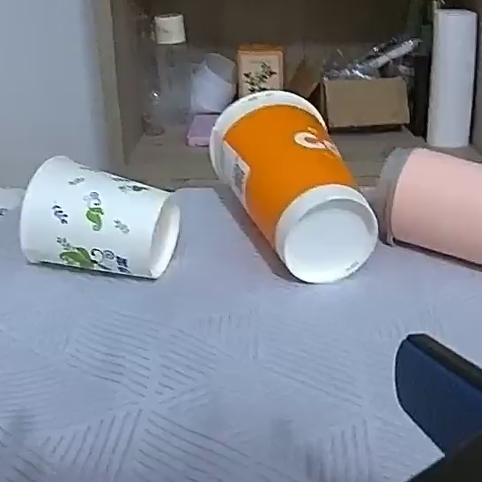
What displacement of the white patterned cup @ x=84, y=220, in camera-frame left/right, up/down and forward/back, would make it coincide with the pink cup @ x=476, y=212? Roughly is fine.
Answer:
Right 231 mm, then up 4 mm, then back 10 mm.
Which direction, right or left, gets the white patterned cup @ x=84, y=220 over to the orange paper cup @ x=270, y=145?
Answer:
Right.
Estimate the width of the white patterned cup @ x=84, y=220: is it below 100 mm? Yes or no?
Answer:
Yes.
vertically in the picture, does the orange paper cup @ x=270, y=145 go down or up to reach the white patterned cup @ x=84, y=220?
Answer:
Down.
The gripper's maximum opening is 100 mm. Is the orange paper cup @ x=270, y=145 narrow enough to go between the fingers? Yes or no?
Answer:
Yes.
